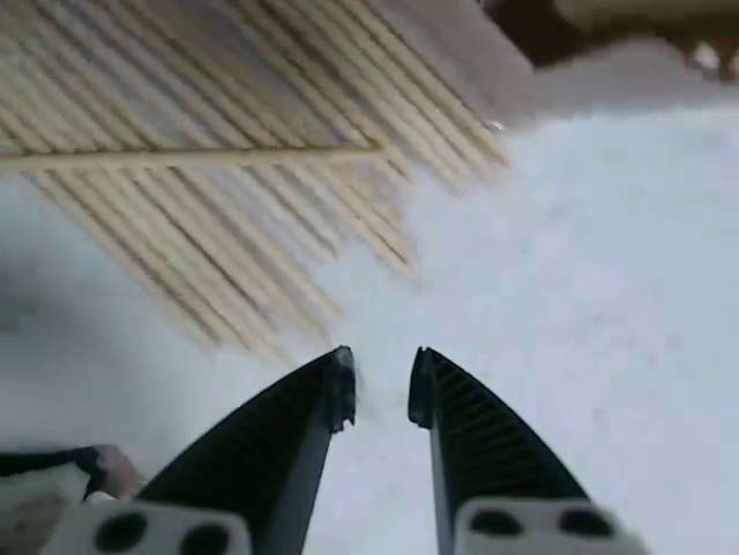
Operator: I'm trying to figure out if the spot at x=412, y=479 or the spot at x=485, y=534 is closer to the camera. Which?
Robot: When the spot at x=412, y=479 and the spot at x=485, y=534 are compared by distance to the camera, the closer is the spot at x=485, y=534.
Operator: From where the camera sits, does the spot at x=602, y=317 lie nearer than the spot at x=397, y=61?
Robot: No
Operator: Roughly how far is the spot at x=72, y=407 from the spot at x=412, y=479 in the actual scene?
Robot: The distance of the spot at x=72, y=407 from the spot at x=412, y=479 is about 0.145 m.
